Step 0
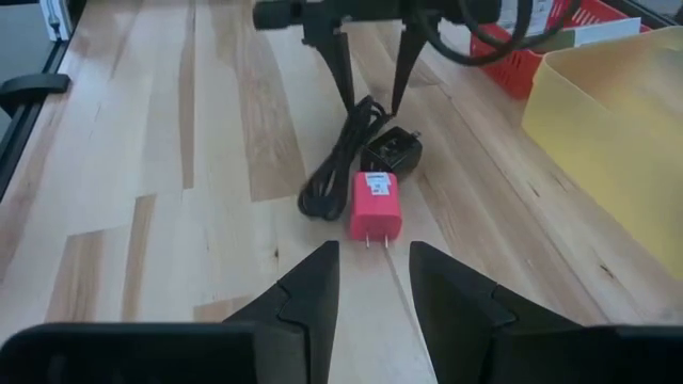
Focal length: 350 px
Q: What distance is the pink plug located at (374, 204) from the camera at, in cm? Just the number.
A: 23.0
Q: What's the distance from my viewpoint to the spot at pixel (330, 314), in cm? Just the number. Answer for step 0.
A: 8.3
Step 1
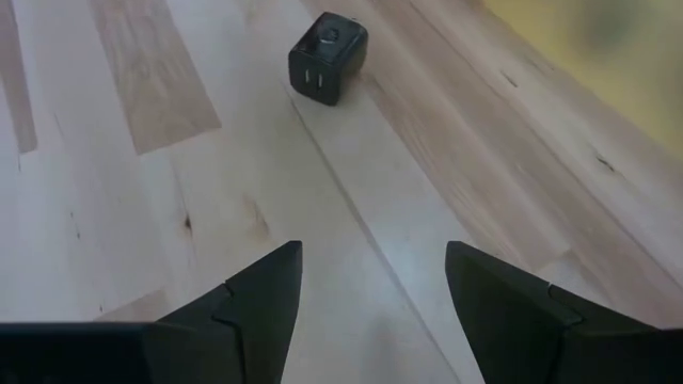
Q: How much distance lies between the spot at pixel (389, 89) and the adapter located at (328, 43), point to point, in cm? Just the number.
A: 5.1
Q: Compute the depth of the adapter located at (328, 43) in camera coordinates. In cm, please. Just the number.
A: 18.6
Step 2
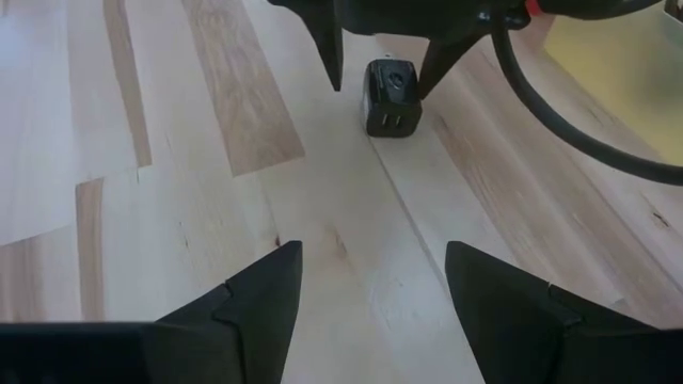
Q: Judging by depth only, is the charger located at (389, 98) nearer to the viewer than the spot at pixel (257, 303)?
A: no
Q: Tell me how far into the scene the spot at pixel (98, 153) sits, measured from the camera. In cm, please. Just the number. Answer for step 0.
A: 29.7
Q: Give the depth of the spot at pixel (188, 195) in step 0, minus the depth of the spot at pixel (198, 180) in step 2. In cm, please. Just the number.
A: 6.5
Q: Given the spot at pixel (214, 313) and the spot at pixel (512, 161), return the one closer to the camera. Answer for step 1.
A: spot at pixel (214, 313)
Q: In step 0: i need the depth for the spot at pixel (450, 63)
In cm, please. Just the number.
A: 40.2
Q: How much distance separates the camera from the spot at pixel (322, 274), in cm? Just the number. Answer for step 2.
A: 18.4
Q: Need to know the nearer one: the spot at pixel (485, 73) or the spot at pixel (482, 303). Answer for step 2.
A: spot at pixel (482, 303)
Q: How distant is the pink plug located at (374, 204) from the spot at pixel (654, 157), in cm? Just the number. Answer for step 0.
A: 18.8
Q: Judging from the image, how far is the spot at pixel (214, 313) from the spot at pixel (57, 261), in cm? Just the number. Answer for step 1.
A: 14.1
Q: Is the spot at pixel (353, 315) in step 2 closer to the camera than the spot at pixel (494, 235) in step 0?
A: yes
